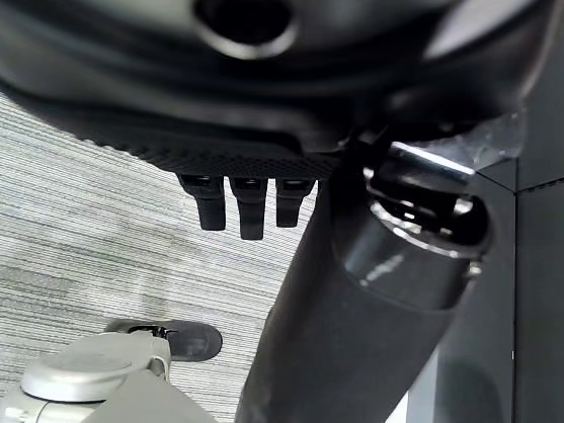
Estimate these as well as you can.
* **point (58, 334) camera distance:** 51.0 centimetres.
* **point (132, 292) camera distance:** 55.9 centimetres.
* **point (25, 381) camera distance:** 23.0 centimetres.
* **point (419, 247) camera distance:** 6.7 centimetres.
